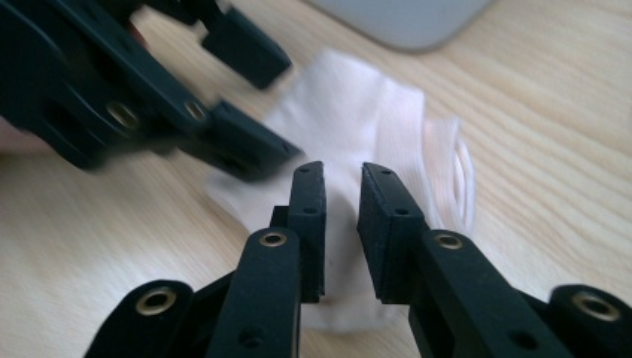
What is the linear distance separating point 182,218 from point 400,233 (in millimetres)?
100

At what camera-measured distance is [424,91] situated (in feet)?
0.549

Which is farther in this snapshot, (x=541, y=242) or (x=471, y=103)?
(x=471, y=103)

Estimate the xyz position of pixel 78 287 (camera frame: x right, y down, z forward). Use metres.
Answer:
(-0.091, 0.042, 0.123)

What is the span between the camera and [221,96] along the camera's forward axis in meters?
0.168

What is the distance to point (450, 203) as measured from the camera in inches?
4.96

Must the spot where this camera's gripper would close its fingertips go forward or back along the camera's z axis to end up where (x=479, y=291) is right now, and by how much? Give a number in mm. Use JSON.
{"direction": "back", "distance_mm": 61}

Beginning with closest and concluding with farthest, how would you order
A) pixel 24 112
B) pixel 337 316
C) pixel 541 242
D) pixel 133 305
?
pixel 133 305, pixel 24 112, pixel 337 316, pixel 541 242

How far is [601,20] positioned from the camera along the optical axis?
0.639ft

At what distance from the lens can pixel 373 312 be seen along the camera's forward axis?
103mm

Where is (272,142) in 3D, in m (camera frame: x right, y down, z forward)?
(-0.015, -0.012, 0.109)

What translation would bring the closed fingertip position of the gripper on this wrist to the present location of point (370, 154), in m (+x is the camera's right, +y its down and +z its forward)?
(0.011, -0.015, 0.006)

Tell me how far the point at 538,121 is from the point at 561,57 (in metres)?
0.053

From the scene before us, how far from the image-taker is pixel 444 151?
142 mm

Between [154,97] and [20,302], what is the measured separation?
100 millimetres

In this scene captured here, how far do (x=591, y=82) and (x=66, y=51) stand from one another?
0.227 meters

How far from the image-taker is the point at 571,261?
125 millimetres

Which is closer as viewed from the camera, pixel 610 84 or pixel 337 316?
pixel 337 316

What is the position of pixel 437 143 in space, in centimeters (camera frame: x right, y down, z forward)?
(5.4, -1.5, 14.4)

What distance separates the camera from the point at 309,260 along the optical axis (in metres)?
0.072

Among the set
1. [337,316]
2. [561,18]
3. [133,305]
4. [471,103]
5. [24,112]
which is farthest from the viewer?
[561,18]

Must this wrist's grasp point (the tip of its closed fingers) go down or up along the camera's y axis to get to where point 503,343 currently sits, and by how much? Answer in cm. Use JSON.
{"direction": "down", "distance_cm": 1.6}

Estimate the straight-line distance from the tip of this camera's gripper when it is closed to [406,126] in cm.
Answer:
4.9

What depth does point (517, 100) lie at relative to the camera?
6.51 inches

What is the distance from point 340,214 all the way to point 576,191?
0.111 metres

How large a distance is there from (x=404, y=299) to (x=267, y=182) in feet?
0.232
